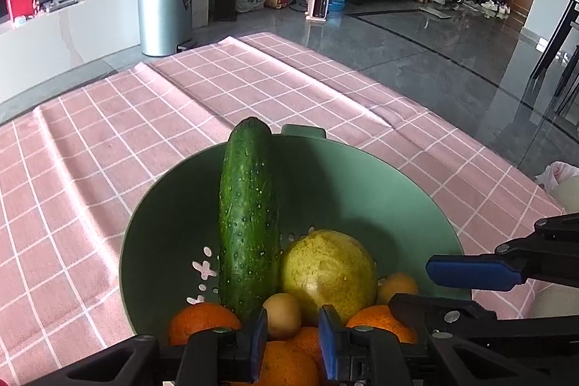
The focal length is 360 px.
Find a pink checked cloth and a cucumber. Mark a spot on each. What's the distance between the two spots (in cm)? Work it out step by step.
Pink checked cloth: at (54, 196), depth ~ 29.1 cm
Cucumber: at (249, 221), depth ~ 20.6 cm
Difference across the image ~ 21.1 cm
Depth difference = 29.1 - 20.6 = 8.5 cm
Total distance = sqrt(difference across the image**2 + depth difference**2) = sqrt(21.1**2 + 8.5**2) = 22.7 cm
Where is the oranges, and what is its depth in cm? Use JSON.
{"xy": [275, 377], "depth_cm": 15.7}
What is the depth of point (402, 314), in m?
0.166
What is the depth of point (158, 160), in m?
0.337
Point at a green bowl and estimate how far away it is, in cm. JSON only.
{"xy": [391, 196], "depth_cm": 24.8}
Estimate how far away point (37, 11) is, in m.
1.023
